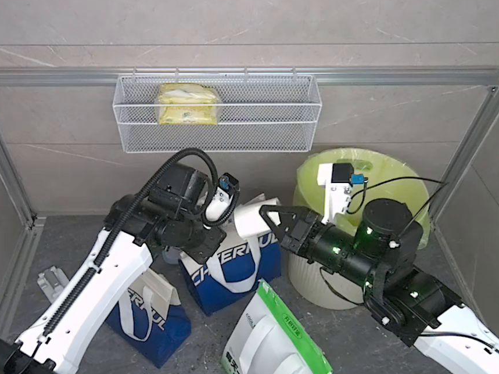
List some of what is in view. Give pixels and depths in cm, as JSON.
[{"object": "white wire mesh basket", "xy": [252, 115], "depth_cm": 90.6}, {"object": "yellow wet wipes pack", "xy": [179, 104], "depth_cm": 88.8}]
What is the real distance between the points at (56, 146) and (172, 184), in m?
0.637
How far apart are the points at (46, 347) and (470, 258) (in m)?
1.085
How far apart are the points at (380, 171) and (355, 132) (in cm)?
16.0
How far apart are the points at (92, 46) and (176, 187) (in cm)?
50.8
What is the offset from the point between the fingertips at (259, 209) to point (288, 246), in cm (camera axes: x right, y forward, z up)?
3.0, -7.7, -5.8
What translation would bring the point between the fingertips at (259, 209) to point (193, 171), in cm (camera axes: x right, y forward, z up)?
-10.1, -6.0, 4.9
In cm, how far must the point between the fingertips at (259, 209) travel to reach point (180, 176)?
14.7
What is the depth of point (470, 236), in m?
1.114
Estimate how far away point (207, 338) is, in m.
0.985
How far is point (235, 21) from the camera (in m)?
0.859
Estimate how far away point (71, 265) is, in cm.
111.5
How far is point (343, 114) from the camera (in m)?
1.025
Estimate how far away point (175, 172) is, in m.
0.585
